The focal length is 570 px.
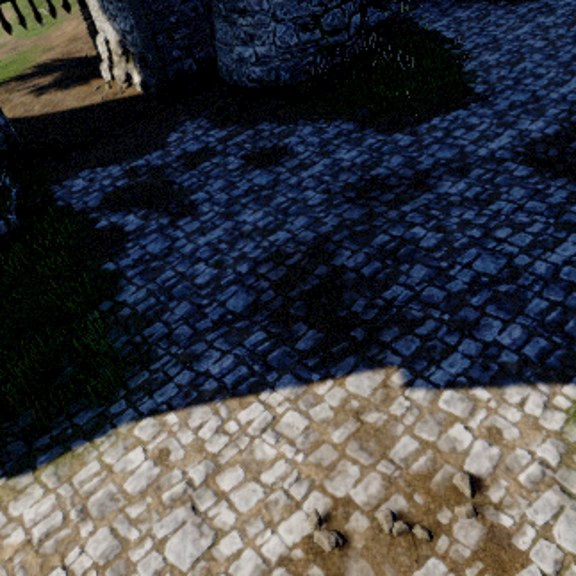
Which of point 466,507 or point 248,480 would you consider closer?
point 466,507

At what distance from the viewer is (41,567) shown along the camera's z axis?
21.5 ft

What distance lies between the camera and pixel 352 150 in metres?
12.5

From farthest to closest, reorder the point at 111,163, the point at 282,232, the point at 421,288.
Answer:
the point at 111,163 → the point at 282,232 → the point at 421,288

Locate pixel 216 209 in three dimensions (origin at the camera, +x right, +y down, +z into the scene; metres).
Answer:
(-1.48, -1.70, 11.79)

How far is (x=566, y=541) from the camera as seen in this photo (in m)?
5.69

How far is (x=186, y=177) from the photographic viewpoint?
13041 millimetres

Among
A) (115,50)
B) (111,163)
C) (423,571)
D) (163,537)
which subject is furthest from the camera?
(115,50)

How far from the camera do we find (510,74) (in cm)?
1357

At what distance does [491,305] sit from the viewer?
793 centimetres

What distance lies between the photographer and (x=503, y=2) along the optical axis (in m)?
17.3

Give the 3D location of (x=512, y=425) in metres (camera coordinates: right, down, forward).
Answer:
(2.53, 1.50, 6.62)

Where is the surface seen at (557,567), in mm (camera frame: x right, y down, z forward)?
(2474, 2520, 5550)

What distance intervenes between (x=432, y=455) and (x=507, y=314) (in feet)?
7.70

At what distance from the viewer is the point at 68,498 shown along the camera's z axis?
7179mm

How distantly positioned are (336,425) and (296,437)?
50 centimetres

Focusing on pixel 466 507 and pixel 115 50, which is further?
pixel 115 50

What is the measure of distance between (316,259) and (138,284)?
3351mm

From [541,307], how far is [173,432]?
5.11m

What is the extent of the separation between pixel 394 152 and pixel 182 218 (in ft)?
15.6

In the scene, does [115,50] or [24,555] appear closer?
[24,555]

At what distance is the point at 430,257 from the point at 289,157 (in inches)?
199

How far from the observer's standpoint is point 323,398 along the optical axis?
7.44 m
